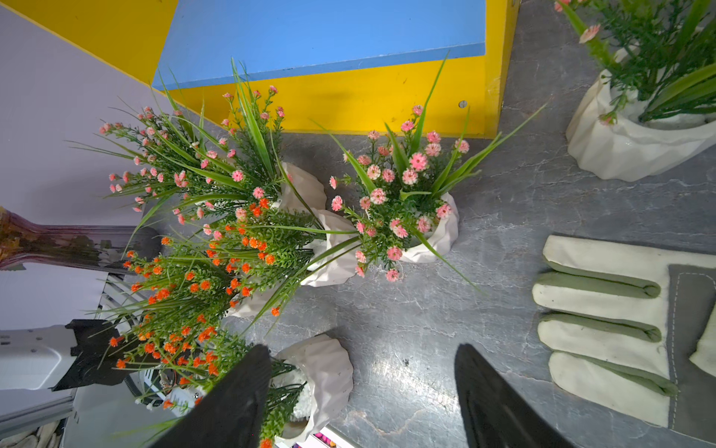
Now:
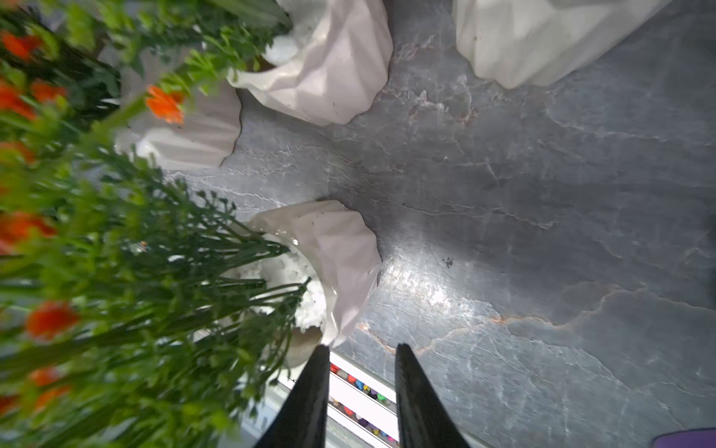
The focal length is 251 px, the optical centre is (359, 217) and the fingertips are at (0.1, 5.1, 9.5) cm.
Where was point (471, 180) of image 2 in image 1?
[410, 311]
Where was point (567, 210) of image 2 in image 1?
[460, 325]
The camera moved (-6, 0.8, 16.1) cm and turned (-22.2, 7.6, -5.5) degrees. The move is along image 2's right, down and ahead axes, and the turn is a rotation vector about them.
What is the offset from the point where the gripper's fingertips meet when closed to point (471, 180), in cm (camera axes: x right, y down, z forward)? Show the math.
In image 1: (410, 311)
Lens distortion: small
Corrected for the turn = (410, 311) rotated by (22.2, -7.6, 5.5) degrees = (370, 212)
Parallax in x = 370 − 471 = -101 px
Pixels from centre = 370 − 359 = 11 px
Depth = (focal length × move right − pixels from centre × move ahead) ÷ parallax = (251 × (-6) − 11 × 16.1) ÷ (-101) = (-1506 − 177.1) ÷ (-101) = -1683.1 ÷ (-101) = 16.7 cm
Right of the camera ≈ 7.4 cm
Down from the camera ≈ -2.3 cm
From the fingertips = (right, down, depth) − fingertips = (7.4, -2.3, 16.7) − (0.1, 5.1, 9.5) = (7.3, -7.4, 7.2) cm
Between the fingers? no
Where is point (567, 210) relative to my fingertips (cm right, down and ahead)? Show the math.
In image 1: (460, 325)
Lens distortion: small
Corrected for the turn = (460, 325) rotated by (22.2, -7.6, 5.5) degrees = (411, 226)
Parallax in x = 411 − 567 = -156 px
Pixels from centre = 411 − 359 = 52 px
Depth = (focal length × move right − pixels from centre × move ahead) ÷ parallax = (251 × (-6) − 52 × 16.1) ÷ (-156) = (-1506 − 837.2) ÷ (-156) = -2343.2 ÷ (-156) = 15.0 cm
Right of the camera = (x − centre x) × depth ÷ focal length = (567 − 359) × 15.0 ÷ 251 = 12.4 cm
Down from the camera = (y − centre y) × depth ÷ focal length = (210 − 217) × 15.0 ÷ 251 = -0.4 cm
From the fingertips = (right, down, depth) − fingertips = (12.4, -0.4, 15.0) − (0.1, 5.1, 9.5) = (12.3, -5.5, 5.5) cm
Between the fingers? no
